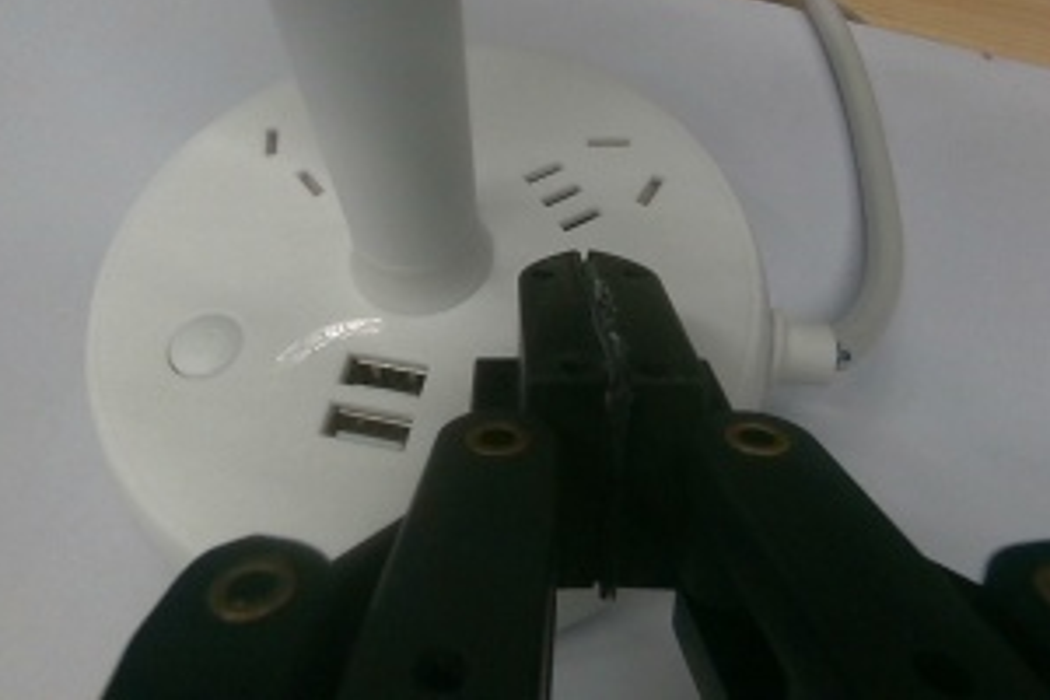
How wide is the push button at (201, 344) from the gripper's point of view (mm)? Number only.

12

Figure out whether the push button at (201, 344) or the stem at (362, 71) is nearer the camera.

stem

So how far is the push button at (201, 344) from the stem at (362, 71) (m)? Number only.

0.060

